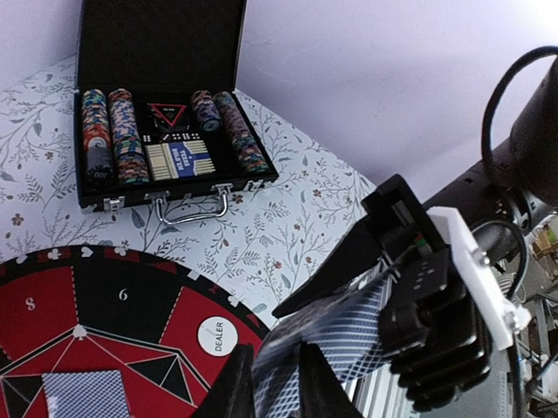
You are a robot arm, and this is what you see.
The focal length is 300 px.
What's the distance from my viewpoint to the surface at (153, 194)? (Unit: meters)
It's about 0.350 m away.

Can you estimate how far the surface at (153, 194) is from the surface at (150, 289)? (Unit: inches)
Estimated: 4.6 in.

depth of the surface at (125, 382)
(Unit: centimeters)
24.0 cm.

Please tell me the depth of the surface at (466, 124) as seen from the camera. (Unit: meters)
It's roughly 0.517 m from the lens.

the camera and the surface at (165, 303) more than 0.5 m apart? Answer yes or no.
no

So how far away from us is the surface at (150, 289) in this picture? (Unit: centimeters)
Maybe 31.0 cm.

